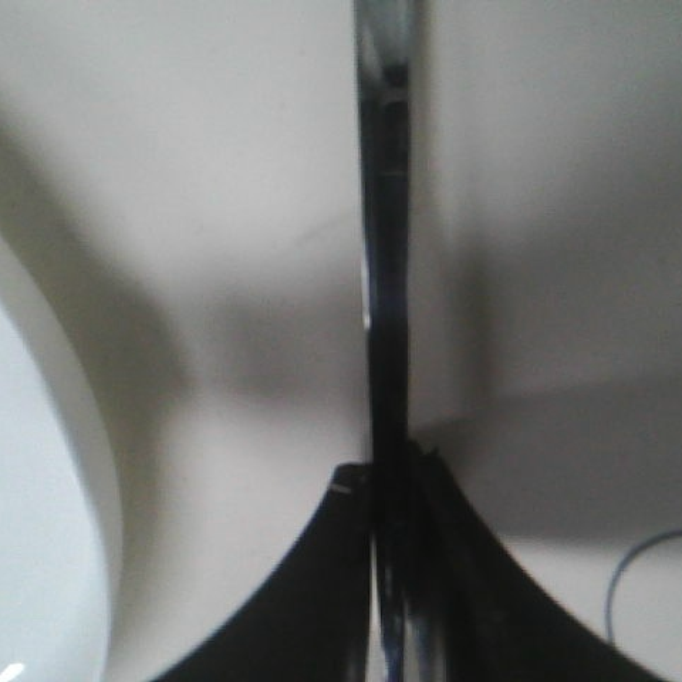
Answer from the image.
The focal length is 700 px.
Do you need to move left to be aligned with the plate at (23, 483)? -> yes
